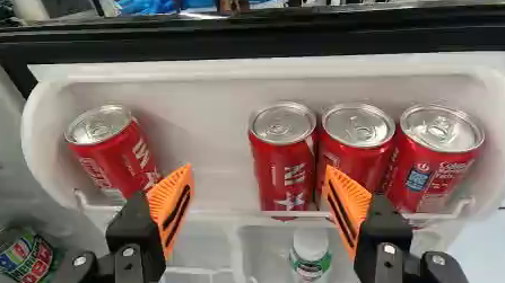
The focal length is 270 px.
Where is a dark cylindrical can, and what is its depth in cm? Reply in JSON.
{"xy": [283, 130], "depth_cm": 21.3}
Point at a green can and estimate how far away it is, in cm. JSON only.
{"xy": [16, 250], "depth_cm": 37.6}
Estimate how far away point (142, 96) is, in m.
0.25
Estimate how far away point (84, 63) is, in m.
0.23
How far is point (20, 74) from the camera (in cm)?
24.8
